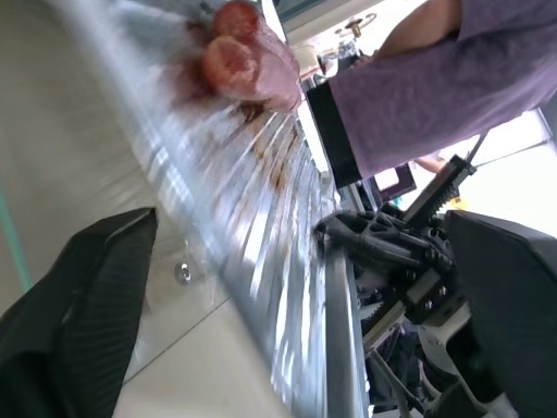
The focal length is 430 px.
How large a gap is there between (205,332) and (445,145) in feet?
2.88

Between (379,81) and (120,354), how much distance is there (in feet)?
3.11

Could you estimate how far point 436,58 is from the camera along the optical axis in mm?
921

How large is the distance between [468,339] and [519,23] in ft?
3.00

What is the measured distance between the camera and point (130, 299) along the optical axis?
0.259 ft

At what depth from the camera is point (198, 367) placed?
22.5 centimetres

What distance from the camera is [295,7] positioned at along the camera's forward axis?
0.35 m

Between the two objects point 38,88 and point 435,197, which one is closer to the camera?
point 38,88

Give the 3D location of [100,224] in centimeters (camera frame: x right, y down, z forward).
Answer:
(-3.4, 0.3, 8.2)

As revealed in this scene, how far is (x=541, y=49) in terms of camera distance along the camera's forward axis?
0.90m

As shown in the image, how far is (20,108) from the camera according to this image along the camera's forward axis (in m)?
0.16

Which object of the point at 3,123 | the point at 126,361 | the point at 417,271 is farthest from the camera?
the point at 417,271

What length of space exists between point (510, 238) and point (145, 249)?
0.07 metres

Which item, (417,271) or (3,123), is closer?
(3,123)

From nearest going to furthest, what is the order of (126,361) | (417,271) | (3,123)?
(126,361) < (3,123) < (417,271)

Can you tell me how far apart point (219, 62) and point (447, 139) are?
91.4cm

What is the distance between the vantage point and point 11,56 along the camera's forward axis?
0.17 meters

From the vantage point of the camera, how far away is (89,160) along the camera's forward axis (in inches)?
7.46

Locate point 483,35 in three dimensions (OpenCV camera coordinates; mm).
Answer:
(440, -373, 910)

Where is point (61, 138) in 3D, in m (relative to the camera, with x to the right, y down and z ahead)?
(-0.092, -0.030, 0.178)

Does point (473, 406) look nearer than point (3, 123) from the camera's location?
No

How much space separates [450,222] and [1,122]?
0.511ft

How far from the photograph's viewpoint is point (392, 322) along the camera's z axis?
224 mm
